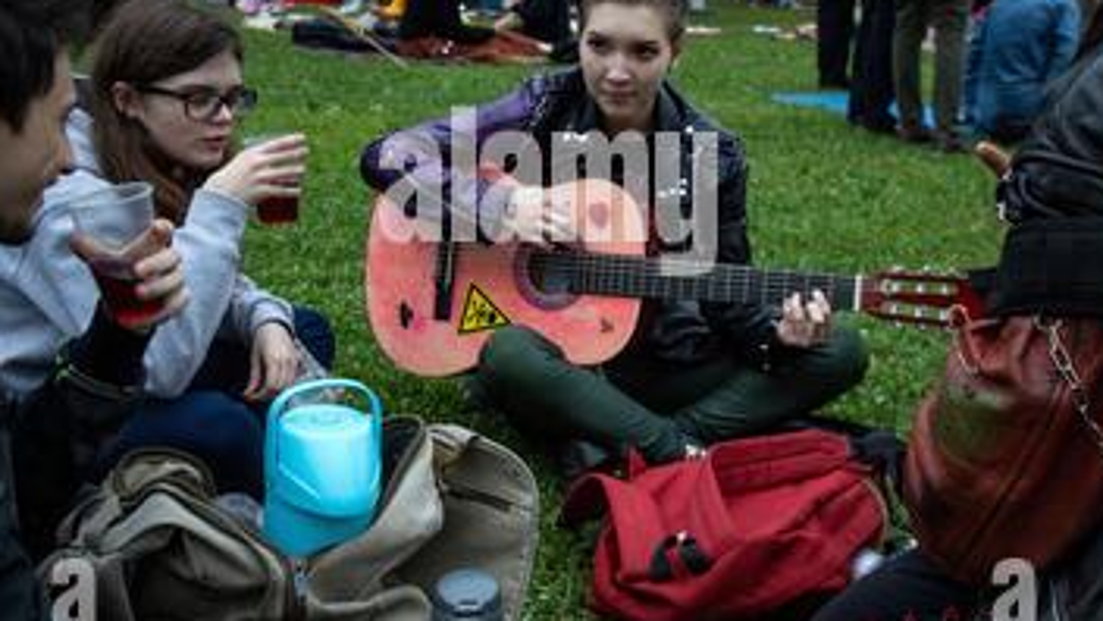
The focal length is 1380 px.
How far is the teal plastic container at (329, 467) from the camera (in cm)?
223.8
